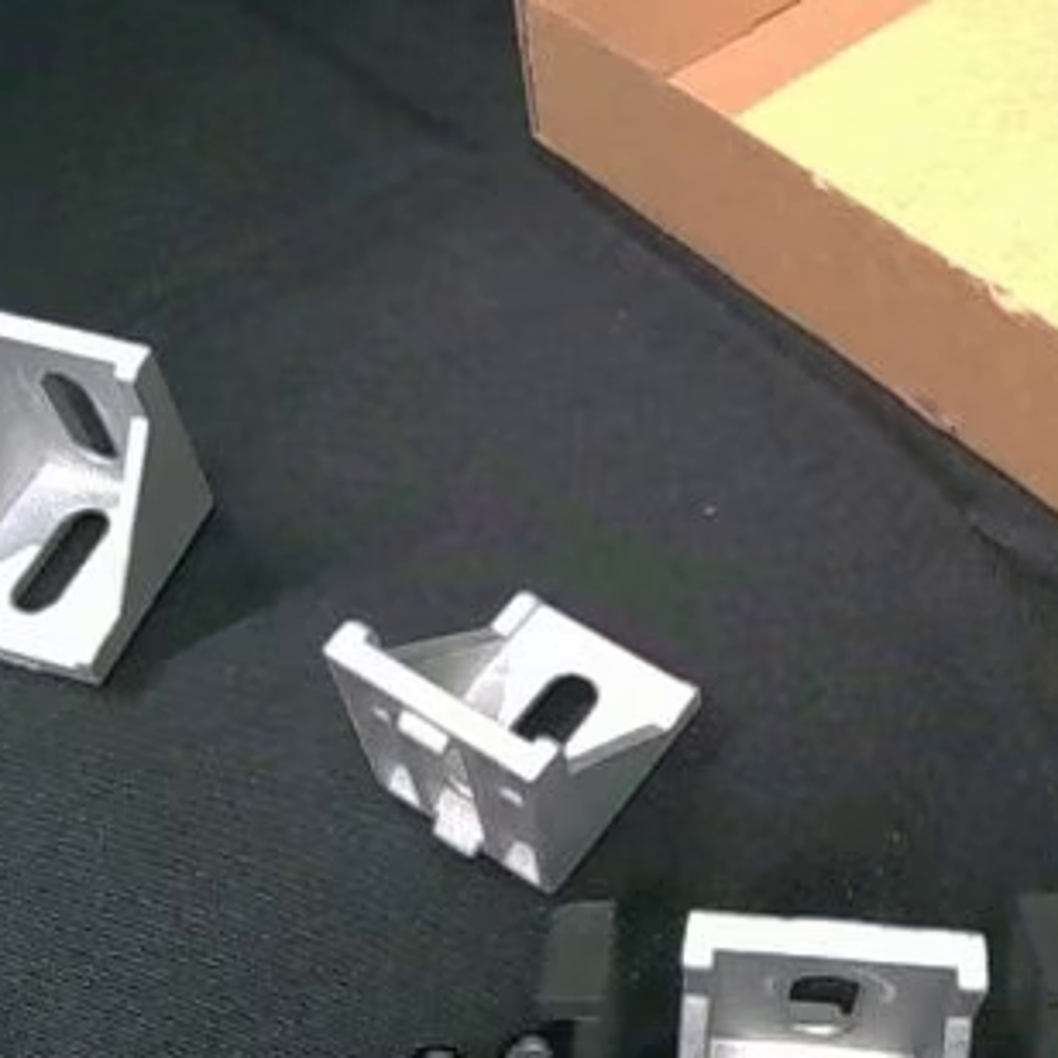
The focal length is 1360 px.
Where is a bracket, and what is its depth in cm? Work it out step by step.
Location: (73, 496)
Edge pixels: (17, 665), (94, 334)
Size in pixels = √((94 - 17)² + (665 - 334)²) = 340 px
True size ≈ 5.5 cm
Depth = focal length · true size / size in pixels = 1360 · 5.5 / 340 = 22.0 cm
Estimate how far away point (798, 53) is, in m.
0.33
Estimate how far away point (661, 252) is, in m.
0.28
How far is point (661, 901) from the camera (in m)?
0.20
